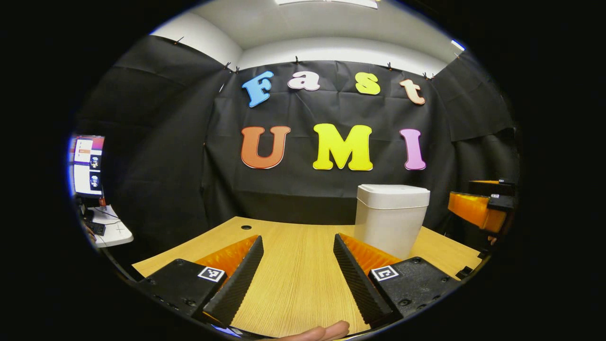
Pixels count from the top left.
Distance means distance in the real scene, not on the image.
The distance of pixel (237, 170) from pixel (318, 146) is about 49.5 cm.
A straight line from pixel (263, 77) to pixel (215, 73) would be 38.3 cm long.
As the crow flies, pixel (340, 104) to pixel (399, 111) is 44.7 cm.
Along the camera's viewing axis, pixel (263, 77) is 88.6 cm out.
